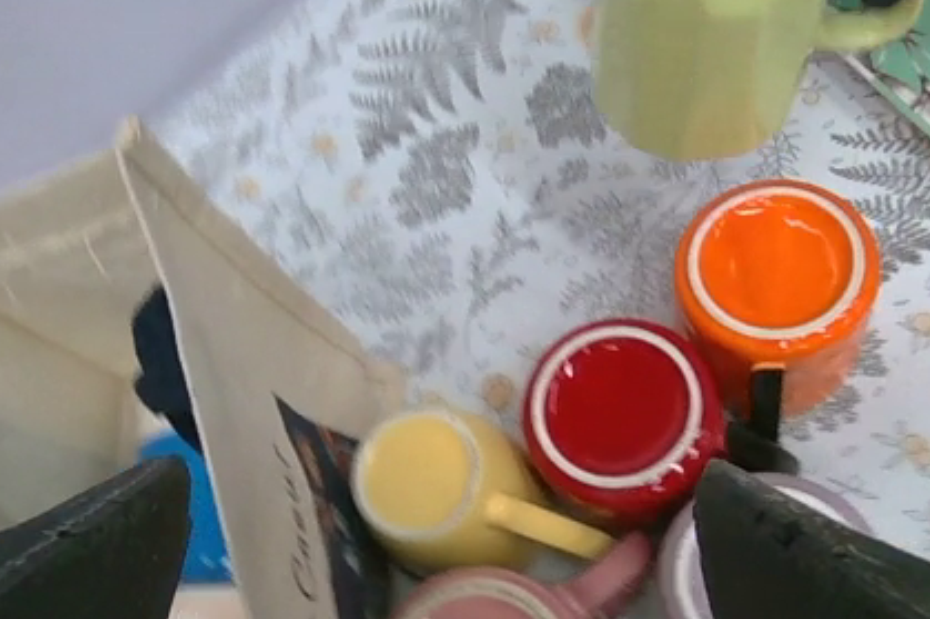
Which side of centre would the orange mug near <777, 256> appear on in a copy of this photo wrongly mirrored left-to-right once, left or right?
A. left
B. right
A. left
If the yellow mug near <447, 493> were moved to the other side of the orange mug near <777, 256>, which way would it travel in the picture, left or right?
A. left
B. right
B. right
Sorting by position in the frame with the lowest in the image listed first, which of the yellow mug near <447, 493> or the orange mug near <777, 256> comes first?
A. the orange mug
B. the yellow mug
B. the yellow mug
